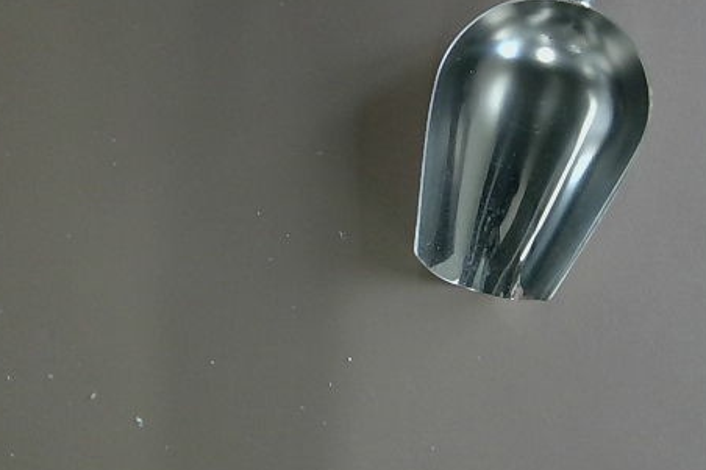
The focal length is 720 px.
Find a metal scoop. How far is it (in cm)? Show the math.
Position in the image: (530, 149)
Edges: (495, 6), (647, 82)
Apparent size = sqrt((647 - 495)**2 + (82 - 6)**2) = 170 px
Actual size ~ 7.5 cm
Distance = focal length * actual size / apparent size = 720 * 7.5 / 170 = 31.8 cm
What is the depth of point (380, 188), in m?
0.363
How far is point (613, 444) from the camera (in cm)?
36.1
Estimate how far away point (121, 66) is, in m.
0.366
